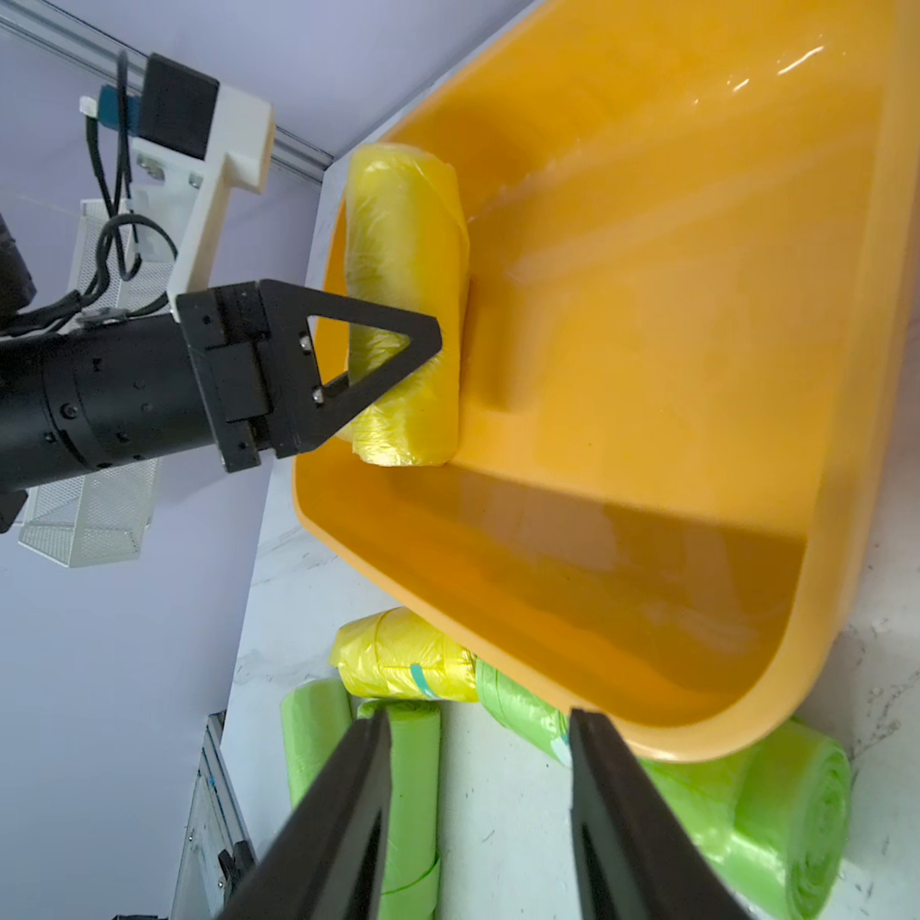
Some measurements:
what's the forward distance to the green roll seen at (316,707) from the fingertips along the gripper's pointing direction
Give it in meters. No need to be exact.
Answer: Looking down the gripper's axis, the fingertips are behind the green roll seen at (316,707) by 0.20 meters.
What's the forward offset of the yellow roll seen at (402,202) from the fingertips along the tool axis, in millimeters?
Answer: Along the tool axis, the yellow roll seen at (402,202) sits beyond the tool tip by 223 millimeters.
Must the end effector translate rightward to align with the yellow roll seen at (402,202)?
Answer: No.
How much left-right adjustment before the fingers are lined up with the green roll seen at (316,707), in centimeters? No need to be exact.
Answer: The lateral shift required before the jaws line up with the green roll seen at (316,707) is 12 centimeters left.
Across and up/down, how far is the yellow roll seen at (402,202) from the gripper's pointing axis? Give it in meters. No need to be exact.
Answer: Aligning the claw with the yellow roll seen at (402,202) in the end effector's frame takes 0.04 meters left and 0.08 meters up.
